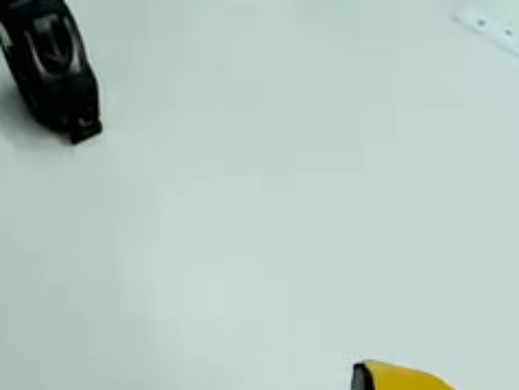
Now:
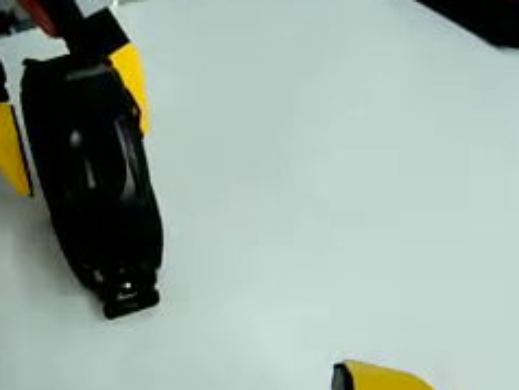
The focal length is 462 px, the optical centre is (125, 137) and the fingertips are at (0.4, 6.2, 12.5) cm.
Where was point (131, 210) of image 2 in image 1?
[81, 71]
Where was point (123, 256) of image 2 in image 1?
[77, 103]
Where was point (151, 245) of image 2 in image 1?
[94, 94]
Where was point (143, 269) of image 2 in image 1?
[91, 110]
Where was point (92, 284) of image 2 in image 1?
[59, 127]
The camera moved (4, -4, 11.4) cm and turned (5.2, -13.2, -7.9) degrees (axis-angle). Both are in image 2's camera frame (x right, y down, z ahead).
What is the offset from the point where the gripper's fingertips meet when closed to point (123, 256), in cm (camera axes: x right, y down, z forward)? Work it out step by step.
In image 1: (77, 103)
Lens distortion: small
Without the rotation = (77, 103) rotated by (-5.2, 13.2, 7.9) degrees = (186, 146)
Shift in y = 146 - 256 = -110 px
Pixels from centre = 146 - 137 = 9 px
Depth = (focal length * move down - pixels from centre * move ahead) / shift = (462 * (-4) - 9 * 11.4) / (-110) = (-1848 - 102.6) / (-110) = -1950.6 / (-110) = 17.7 cm
Right of the camera = (x - centre x) * depth / focal length = (123 - 125) * 17.7 / 462 = -0.1 cm
Down from the camera = (y - centre y) * depth / focal length = (256 - 137) * 17.7 / 462 = 4.6 cm
Offset = (right, down, depth) - fingertips = (-0.1, 4.6, 17.7) - (0.4, 6.2, 12.5) = (-0.5, -1.6, 5.2) cm
Between the fingers? no
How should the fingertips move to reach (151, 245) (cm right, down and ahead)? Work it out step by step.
In image 1: (94, 94)
Lens distortion: small
Without the rotation = (94, 94) rotated by (-5.2, 13.2, 7.9) degrees = (204, 139)
Shift in y = 139 - 245 = -106 px
Pixels from centre = 139 - 137 = 2 px
Depth = (focal length * move down - pixels from centre * move ahead) / shift = (462 * (-4) - 2 * 11.4) / (-106) = (-1848 - 22.8) / (-106) = -1870.8 / (-106) = 17.6 cm
Right of the camera = (x - centre x) * depth / focal length = (151 - 125) * 17.6 / 462 = 1.0 cm
Down from the camera = (y - centre y) * depth / focal length = (245 - 137) * 17.6 / 462 = 4.1 cm
Offset = (right, down, depth) - fingertips = (1.0, 4.1, 17.6) - (0.4, 6.2, 12.5) = (0.6, -2.1, 5.1) cm
Between the fingers? no
